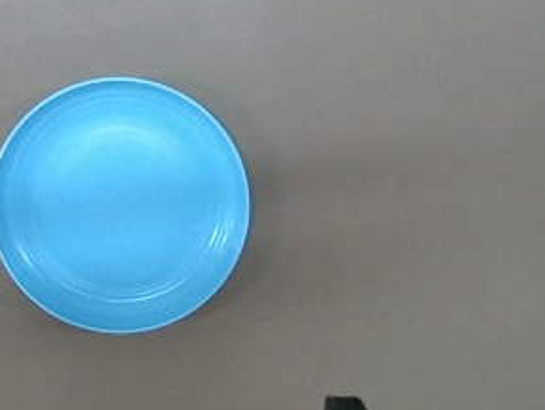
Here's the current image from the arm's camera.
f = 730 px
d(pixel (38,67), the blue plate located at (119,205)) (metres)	0.124
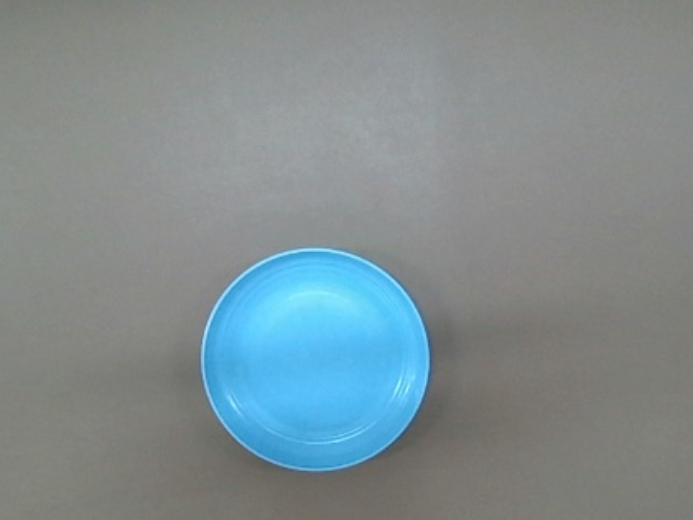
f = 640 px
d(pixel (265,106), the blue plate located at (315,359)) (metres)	0.226
